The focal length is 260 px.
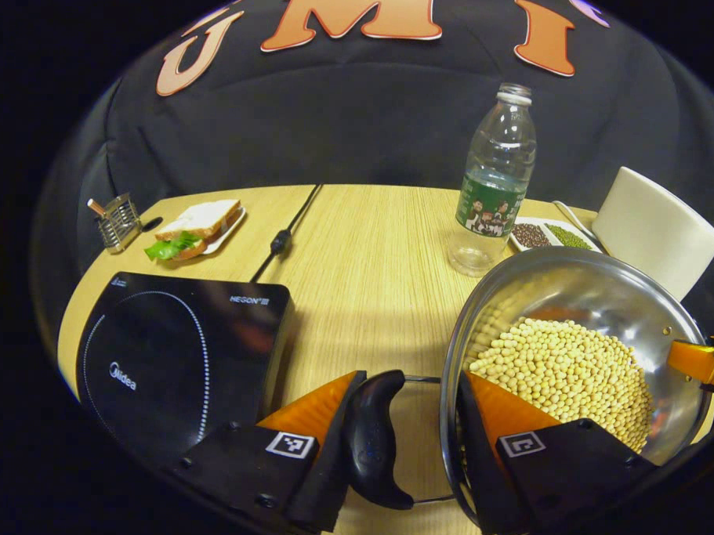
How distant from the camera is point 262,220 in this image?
381 millimetres

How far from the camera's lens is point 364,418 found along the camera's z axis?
0.295ft

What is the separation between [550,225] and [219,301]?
447 millimetres

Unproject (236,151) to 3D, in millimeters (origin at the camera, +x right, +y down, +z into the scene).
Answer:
(-272, -272, 429)

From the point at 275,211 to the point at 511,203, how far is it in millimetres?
354

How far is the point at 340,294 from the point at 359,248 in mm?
85

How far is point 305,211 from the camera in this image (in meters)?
0.395

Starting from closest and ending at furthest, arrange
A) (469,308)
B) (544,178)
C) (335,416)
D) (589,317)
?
(335,416), (469,308), (589,317), (544,178)

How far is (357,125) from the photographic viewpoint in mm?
367

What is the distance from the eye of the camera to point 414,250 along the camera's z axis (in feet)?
1.003

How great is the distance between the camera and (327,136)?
39.2 cm

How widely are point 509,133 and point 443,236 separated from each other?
19.3cm

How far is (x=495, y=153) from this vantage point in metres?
0.169

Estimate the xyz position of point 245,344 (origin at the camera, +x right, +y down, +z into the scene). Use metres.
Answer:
(-0.081, 0.060, 0.155)

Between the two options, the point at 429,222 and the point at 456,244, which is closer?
the point at 456,244

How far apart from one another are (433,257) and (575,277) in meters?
0.172

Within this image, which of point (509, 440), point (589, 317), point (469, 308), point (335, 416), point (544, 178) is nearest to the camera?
point (509, 440)

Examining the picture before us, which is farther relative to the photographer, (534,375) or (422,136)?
(422,136)

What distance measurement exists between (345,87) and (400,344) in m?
0.433

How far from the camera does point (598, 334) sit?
14.3 cm

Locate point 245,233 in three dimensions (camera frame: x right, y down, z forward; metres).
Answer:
(-0.175, -0.058, 0.354)

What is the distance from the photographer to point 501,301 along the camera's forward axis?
15.8cm

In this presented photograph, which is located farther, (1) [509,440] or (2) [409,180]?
(2) [409,180]
